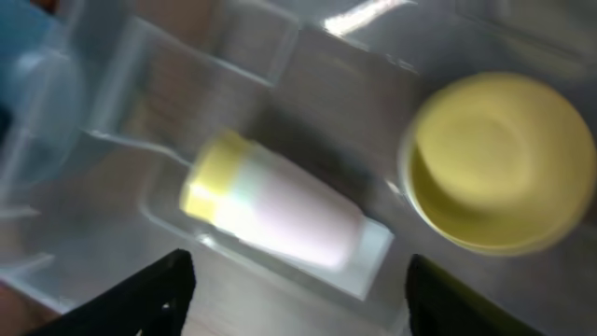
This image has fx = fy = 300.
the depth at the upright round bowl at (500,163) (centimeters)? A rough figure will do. 25 cm
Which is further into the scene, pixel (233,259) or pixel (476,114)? pixel (233,259)
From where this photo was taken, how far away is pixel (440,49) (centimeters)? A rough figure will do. 27 cm
